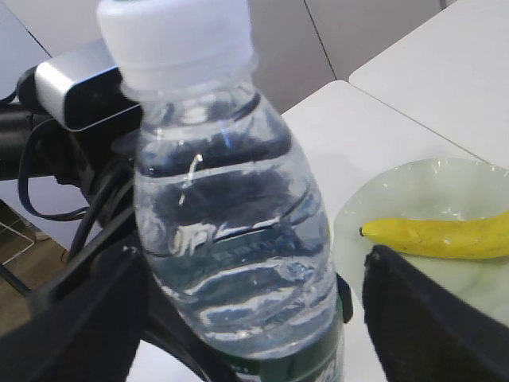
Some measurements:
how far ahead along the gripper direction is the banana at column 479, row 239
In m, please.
0.239m

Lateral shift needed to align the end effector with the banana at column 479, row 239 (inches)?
Right: 9.5in

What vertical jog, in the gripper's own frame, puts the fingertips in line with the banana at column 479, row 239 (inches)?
Down: 6.1in

